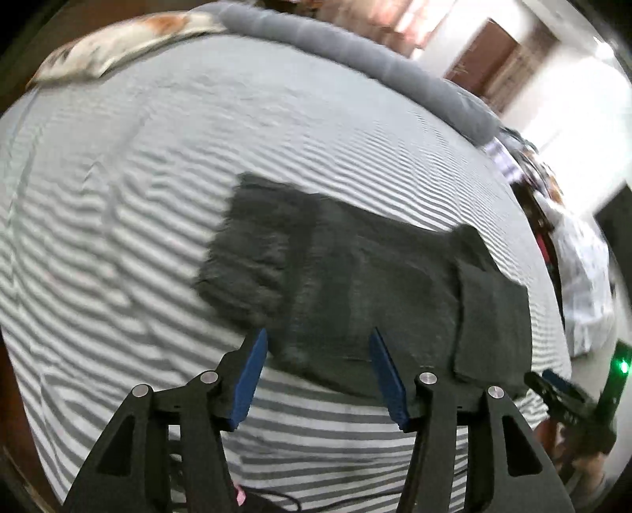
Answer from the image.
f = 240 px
I need to know: is the spot at pixel [416, 245] over 67 centimetres from the camera? True or false? -> False
Which sits closer to the camera, the spot at pixel [257, 349] or the spot at pixel [134, 380], in this frame? -> The spot at pixel [257, 349]
Need depth of the spot at pixel [411, 221] from the camera. Spell it out. -> Thirty-one centimetres
depth of the spot at pixel [125, 265]
Spell it out. -> Sixteen centimetres
Guess how far the spot at pixel [482, 328] is from the lens. Spell it out. -> Twenty-eight centimetres
